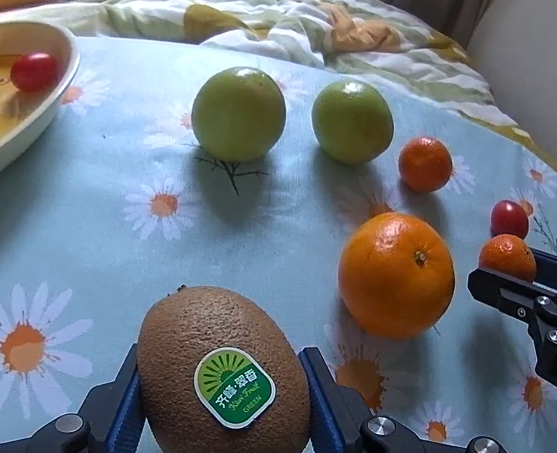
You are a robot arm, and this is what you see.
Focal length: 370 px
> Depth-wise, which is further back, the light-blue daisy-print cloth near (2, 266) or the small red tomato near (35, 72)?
The small red tomato.
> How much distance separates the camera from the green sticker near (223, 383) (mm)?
86mm.
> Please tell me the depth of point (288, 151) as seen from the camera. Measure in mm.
233mm.
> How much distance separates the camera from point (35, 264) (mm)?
149mm.
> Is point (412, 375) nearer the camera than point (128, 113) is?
Yep.
